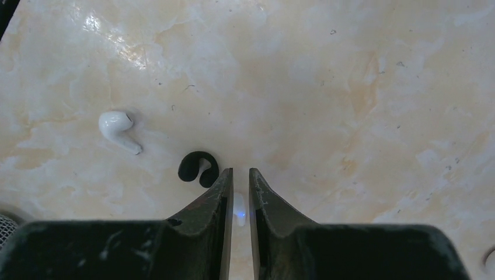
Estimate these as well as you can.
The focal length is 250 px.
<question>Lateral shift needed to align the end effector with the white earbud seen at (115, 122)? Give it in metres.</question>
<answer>left 0.073 metres</answer>
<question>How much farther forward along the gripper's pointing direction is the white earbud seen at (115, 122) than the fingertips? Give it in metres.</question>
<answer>about 0.023 metres</answer>
